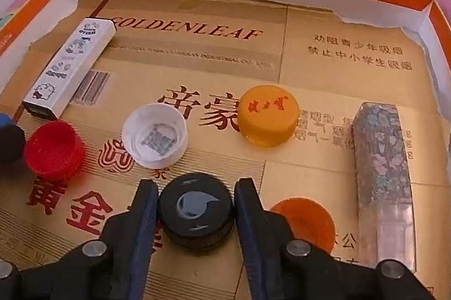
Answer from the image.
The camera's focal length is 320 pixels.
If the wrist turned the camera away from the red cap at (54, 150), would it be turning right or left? right
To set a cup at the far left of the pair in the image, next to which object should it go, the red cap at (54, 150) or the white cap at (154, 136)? the red cap
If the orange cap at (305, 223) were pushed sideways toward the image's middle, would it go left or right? left
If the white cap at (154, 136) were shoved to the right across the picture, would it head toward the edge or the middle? the middle
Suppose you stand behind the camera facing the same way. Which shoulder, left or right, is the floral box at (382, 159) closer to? right
